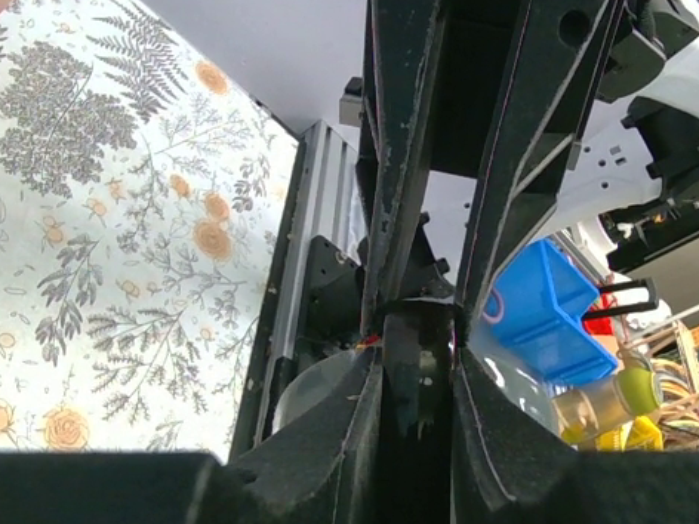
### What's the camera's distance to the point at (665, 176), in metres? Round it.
Somewhere near 0.47 metres.

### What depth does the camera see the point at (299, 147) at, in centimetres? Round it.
The point at (299, 147) sits about 80 centimetres away.

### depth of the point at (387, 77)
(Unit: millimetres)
Close to 152 millimetres.

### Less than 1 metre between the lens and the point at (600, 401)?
yes

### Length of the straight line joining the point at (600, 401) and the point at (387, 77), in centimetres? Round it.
They're about 82 centimetres apart.

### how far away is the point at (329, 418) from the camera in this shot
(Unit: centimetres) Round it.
Its depth is about 10 centimetres.

